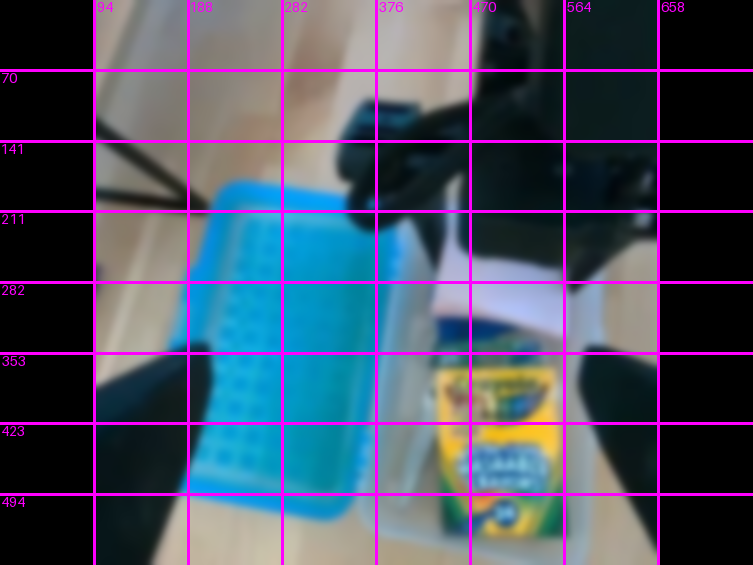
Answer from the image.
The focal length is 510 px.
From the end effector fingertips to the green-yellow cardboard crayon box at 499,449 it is 22.0 centimeters.
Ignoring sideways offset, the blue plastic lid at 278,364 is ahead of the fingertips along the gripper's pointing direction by 23.2 centimeters.
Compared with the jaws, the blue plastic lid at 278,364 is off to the left.
